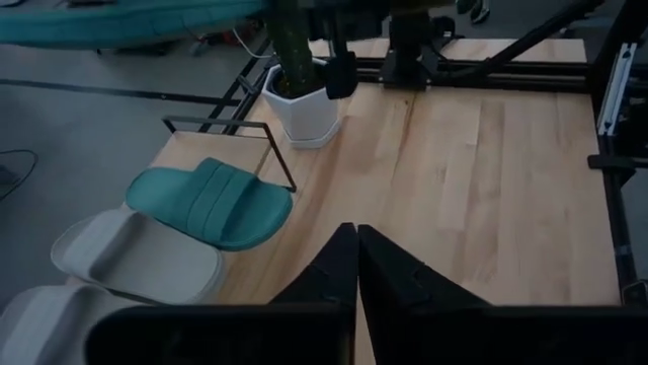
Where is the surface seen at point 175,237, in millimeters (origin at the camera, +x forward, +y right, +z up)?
(410, -189, -65)

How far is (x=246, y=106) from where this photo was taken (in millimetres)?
819

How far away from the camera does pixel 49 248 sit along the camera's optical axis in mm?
1762

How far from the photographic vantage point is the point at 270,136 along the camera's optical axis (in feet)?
1.73

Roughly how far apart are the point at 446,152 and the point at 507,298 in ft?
0.93

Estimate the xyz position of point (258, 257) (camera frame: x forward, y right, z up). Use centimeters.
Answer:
(57.9, -11.9, -12.6)

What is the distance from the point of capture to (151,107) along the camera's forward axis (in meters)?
2.39

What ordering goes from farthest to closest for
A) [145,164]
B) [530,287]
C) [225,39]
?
[225,39], [145,164], [530,287]

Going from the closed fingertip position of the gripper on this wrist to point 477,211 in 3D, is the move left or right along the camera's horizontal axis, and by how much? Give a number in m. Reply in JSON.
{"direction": "right", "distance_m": 0.243}

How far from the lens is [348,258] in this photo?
0.08m

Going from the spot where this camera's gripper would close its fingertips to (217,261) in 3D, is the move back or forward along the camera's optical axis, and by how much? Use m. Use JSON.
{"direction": "forward", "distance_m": 0.273}

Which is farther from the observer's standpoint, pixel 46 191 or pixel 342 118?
pixel 46 191

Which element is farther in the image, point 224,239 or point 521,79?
point 521,79

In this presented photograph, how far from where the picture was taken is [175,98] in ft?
7.89

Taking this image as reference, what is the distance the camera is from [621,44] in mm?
562

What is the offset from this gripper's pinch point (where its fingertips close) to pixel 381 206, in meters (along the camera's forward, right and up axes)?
(0.480, 0.089, -0.018)

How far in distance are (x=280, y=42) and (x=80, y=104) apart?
2.81m

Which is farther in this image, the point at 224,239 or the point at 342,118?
the point at 342,118

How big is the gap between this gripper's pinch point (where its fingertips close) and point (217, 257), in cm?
31.6

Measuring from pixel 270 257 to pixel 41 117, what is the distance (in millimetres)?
3034

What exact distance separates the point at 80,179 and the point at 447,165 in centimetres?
229.0

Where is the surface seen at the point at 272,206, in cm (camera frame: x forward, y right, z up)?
(41.7, -6.8, -2.6)

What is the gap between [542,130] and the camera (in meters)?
0.62

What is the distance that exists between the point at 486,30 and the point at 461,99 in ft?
6.74

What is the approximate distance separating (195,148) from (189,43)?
2776 millimetres

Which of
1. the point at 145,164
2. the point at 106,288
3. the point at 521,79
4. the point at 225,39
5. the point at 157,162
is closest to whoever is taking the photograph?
the point at 106,288

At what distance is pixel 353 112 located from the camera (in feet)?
2.46
